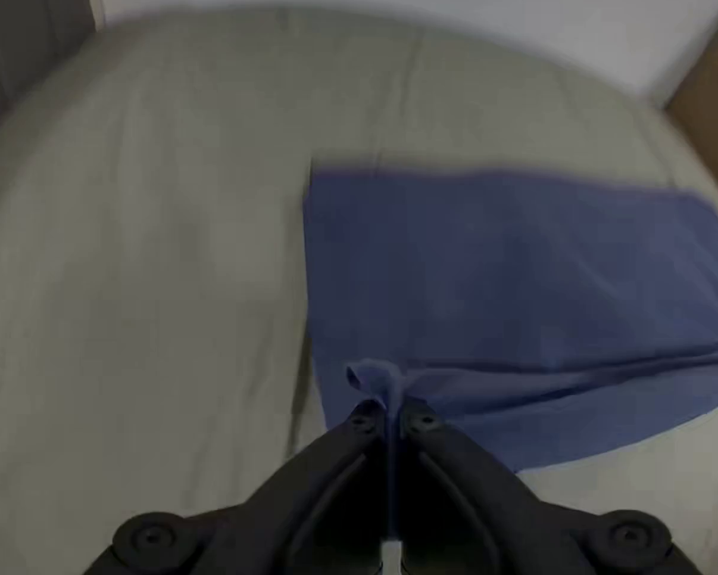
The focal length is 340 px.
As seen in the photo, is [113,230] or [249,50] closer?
[113,230]

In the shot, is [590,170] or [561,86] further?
[561,86]

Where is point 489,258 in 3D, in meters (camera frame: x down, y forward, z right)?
(-0.019, 0.220, 0.089)

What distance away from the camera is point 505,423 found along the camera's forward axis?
17.0 cm

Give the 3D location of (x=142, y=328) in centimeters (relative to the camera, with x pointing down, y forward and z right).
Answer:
(2.5, 17.4, -12.7)

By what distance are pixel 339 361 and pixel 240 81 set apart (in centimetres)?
29.7

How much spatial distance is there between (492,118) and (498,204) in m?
0.144

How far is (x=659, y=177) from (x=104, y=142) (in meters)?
0.678

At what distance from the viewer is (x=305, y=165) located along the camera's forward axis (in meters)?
0.245

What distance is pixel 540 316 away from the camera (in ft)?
0.665

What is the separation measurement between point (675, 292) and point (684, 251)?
8.4 cm

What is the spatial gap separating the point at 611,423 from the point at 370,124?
1.011ft

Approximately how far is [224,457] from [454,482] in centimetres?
12.9

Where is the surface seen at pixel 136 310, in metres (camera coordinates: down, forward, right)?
(0.016, 0.178, -0.135)

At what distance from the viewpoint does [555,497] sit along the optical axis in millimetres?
160

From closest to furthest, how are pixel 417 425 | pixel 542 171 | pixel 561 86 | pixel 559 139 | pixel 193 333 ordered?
1. pixel 417 425
2. pixel 193 333
3. pixel 542 171
4. pixel 559 139
5. pixel 561 86

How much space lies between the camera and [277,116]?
0.889 ft

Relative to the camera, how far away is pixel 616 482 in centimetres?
16.3

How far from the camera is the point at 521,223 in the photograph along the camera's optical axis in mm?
233

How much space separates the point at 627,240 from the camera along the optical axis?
0.244 m

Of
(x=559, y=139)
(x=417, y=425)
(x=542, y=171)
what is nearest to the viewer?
(x=417, y=425)

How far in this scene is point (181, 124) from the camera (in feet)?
0.837

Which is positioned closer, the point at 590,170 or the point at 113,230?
the point at 113,230
